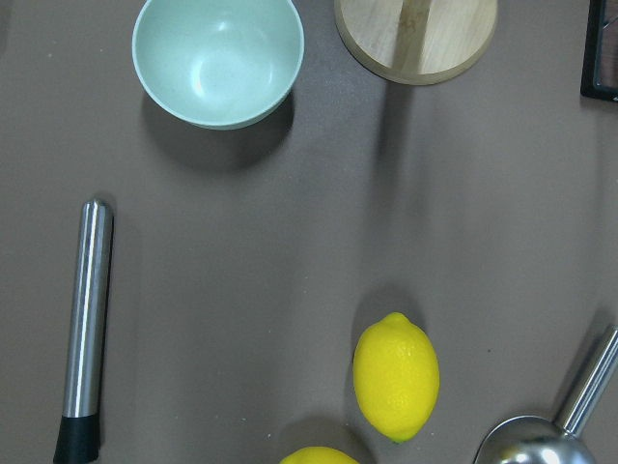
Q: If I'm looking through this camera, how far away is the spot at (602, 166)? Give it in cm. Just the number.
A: 39.7
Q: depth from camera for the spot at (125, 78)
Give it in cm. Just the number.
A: 40.1
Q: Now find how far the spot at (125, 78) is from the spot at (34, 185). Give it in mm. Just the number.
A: 122
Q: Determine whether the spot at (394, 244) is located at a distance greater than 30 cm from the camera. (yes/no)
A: yes
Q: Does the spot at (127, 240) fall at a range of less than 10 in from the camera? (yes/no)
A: no
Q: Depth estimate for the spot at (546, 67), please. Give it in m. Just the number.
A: 0.409
